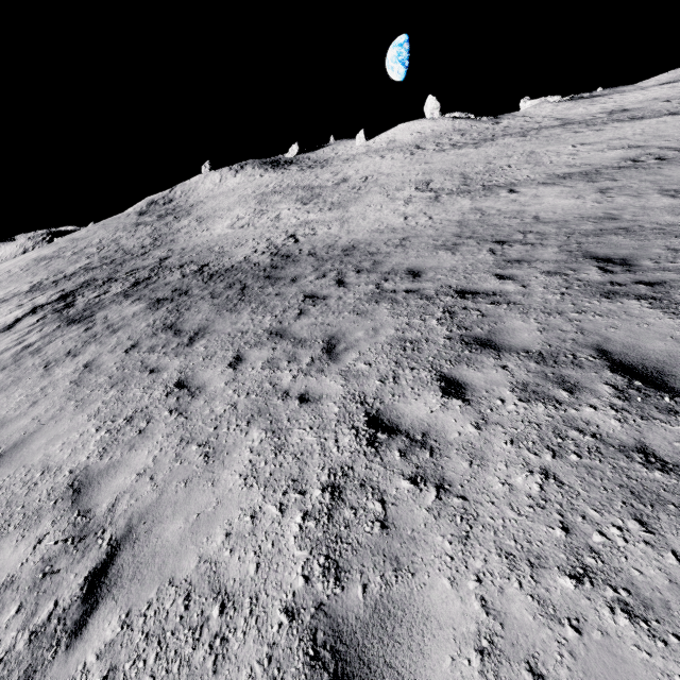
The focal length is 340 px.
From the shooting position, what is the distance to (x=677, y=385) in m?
3.46

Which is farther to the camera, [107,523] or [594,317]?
[594,317]

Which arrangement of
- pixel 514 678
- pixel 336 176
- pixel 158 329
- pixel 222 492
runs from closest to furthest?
pixel 514 678
pixel 222 492
pixel 158 329
pixel 336 176

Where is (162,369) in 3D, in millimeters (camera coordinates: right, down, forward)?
(-3736, 613, 7137)

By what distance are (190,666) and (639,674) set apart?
8.92ft

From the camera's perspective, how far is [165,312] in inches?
435

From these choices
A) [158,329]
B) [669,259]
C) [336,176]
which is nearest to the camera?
[669,259]

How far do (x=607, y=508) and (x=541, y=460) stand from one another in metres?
0.57

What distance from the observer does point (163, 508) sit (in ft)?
12.2

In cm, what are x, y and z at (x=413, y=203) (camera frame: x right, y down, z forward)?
(435, -804, 2003)

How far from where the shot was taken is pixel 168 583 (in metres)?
2.93

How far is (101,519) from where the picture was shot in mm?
3838

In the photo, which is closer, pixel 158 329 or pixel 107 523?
pixel 107 523

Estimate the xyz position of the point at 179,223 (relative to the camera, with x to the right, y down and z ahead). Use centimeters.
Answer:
(-1923, -1390, 4062)

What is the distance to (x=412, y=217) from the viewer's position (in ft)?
55.6

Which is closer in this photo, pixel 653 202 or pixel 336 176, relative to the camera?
pixel 653 202

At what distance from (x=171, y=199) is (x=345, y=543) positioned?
232ft

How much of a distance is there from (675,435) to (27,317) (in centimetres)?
2201

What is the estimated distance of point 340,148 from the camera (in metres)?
67.0

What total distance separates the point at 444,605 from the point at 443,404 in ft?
6.89

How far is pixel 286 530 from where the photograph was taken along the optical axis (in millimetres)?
3074

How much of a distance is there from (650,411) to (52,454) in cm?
782

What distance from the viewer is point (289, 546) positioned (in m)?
2.93
